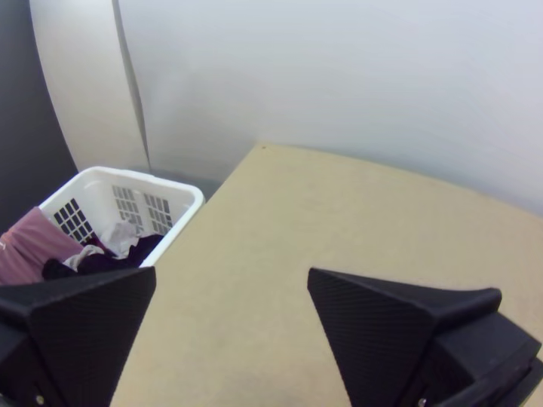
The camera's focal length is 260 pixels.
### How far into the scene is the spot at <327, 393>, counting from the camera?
approximately 21.4 centimeters

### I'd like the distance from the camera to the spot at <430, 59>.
approximately 40.4 centimeters

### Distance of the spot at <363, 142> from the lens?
approximately 56.9 centimeters

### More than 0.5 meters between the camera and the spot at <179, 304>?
no

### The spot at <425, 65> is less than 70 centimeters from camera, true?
yes

